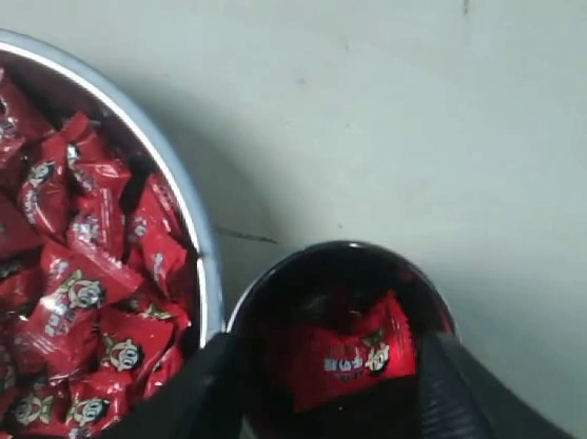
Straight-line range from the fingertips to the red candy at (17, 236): 15.1 centimetres.
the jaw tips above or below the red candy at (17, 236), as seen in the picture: Below.
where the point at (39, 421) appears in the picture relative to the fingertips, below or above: Below.
